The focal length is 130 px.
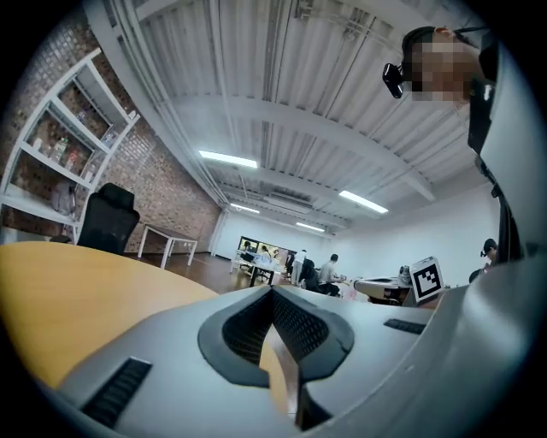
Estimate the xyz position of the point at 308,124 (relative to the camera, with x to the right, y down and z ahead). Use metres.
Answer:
(0.470, -1.232, 1.429)

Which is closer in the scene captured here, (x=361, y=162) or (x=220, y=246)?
(x=361, y=162)

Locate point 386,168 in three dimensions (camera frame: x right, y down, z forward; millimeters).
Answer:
(1779, -803, 1561)

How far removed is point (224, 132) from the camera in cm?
218.9

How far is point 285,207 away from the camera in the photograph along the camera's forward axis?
4.74 meters

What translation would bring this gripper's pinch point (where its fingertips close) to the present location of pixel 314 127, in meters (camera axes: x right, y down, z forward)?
(0.529, -1.253, 1.323)

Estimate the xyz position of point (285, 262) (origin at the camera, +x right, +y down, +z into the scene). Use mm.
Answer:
(604, 1958, 5749)

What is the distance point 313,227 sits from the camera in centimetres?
524.3

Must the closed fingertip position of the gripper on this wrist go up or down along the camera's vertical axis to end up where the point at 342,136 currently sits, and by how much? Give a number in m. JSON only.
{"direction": "up", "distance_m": 1.168}

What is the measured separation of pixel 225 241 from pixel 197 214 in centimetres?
191.3

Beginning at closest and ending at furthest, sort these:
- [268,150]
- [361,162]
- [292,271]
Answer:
1. [361,162]
2. [268,150]
3. [292,271]

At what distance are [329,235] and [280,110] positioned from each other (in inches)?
199.86

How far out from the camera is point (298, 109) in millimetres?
1435

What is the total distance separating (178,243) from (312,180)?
165.66 inches

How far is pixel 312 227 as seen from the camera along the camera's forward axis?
525.4 centimetres

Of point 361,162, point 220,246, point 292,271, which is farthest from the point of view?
point 220,246

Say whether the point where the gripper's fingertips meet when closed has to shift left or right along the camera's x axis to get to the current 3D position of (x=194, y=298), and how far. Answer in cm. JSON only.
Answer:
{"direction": "left", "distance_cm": 37.0}

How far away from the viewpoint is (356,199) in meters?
2.13

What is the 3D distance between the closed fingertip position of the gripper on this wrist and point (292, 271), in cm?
509.3

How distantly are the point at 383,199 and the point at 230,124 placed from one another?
12.317ft

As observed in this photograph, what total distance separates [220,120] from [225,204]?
3958mm

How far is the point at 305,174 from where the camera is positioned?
2.86m

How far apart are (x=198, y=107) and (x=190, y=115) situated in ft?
2.44

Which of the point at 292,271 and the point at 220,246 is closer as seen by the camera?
the point at 292,271

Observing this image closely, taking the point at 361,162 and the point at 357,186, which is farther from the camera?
the point at 357,186

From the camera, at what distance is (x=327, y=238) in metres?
5.61

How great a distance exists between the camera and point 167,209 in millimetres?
2657
